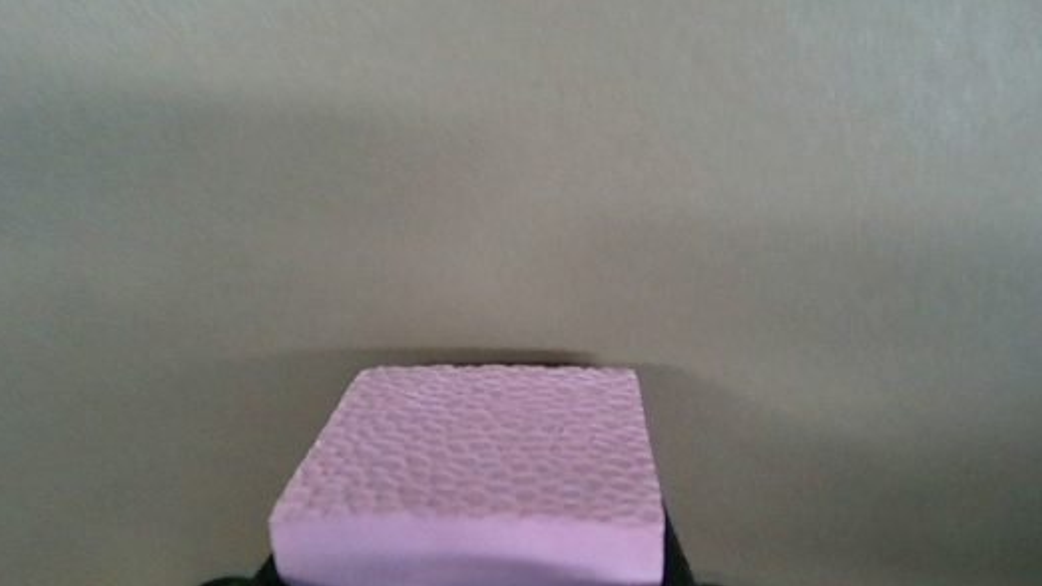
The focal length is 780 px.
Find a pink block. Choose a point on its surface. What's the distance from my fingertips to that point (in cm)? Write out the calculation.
Where the fingertips would meet: pixel (489, 551), depth ≈ 16.4 cm
Pink block: pixel (467, 525), depth ≈ 11.2 cm
Ahead = object depth − fingertip depth = 11.2 − 16.4 = -5.2 cm
Right of the fingertips ≈ 0.0 cm
Down from the fingertips ≈ -2.4 cm
Total distance = √(ahead² + right² + down²) = √((-5.2)² + 0.0² + (-2.4)²) = 5.7 cm
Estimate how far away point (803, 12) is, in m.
0.167
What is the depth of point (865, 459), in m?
0.188
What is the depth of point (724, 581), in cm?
19.6
